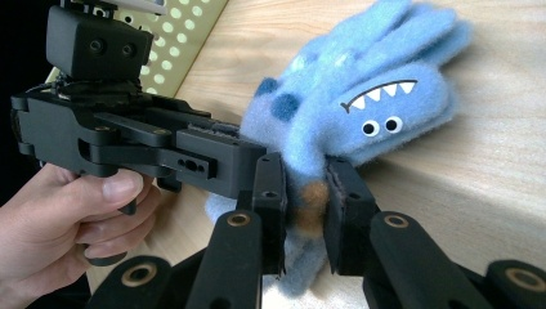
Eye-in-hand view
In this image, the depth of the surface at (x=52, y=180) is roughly 16cm.
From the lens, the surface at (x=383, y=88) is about 8cm away.
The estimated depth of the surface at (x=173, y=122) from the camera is 16cm.
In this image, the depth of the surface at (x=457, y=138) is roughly 10cm.
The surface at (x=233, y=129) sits 14cm from the camera.
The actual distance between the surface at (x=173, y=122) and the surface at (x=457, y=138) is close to 14cm.
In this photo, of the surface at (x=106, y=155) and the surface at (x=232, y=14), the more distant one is the surface at (x=232, y=14).
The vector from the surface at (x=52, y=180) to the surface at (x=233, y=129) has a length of 11cm.
